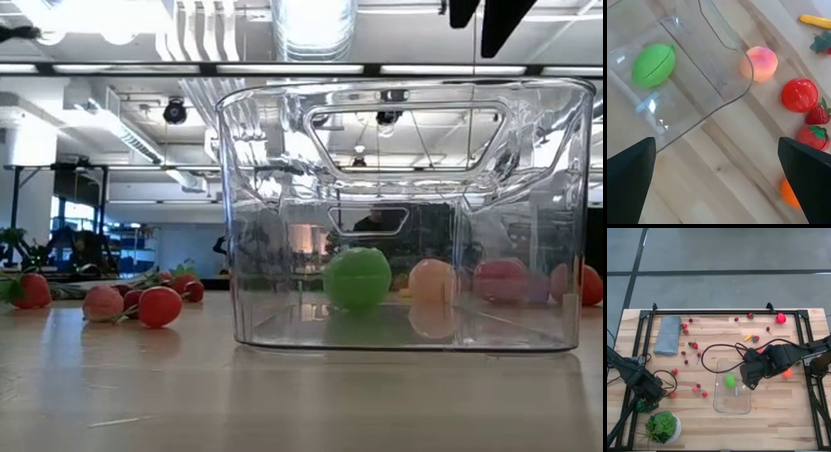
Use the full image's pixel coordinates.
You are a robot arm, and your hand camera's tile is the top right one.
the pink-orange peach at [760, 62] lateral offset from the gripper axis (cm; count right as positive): 7
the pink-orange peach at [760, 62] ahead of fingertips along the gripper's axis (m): 0.20
